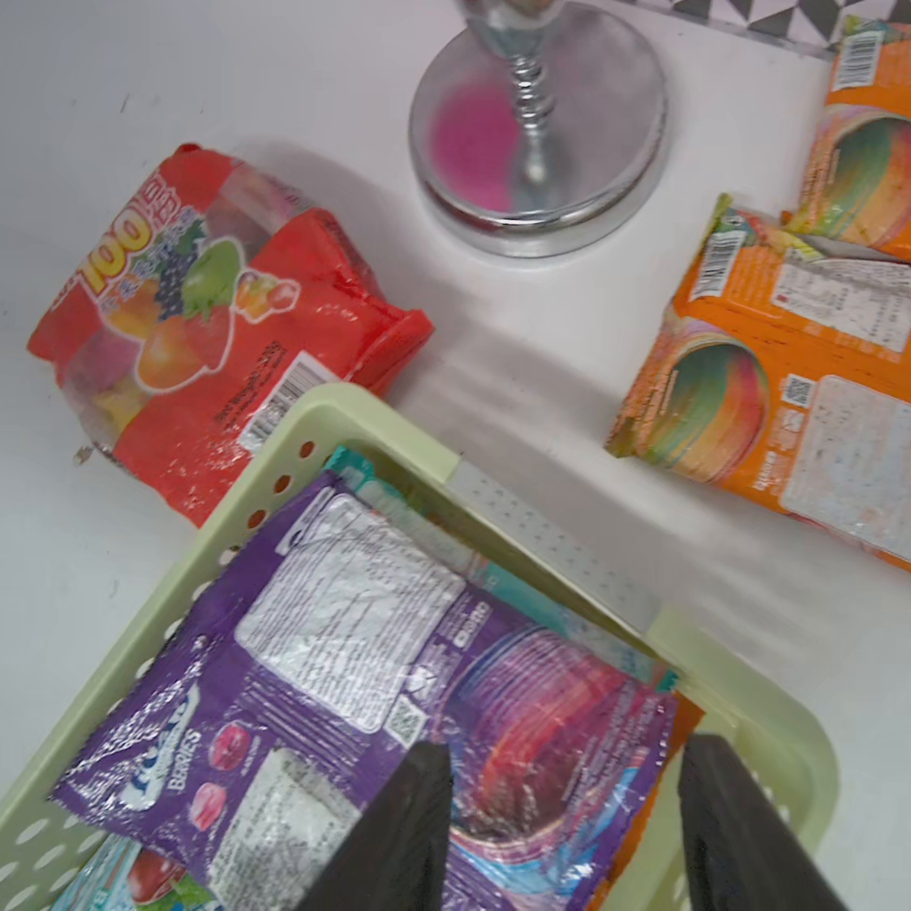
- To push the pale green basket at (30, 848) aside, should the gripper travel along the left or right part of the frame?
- left
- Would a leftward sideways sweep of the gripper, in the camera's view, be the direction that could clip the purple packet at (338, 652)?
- yes
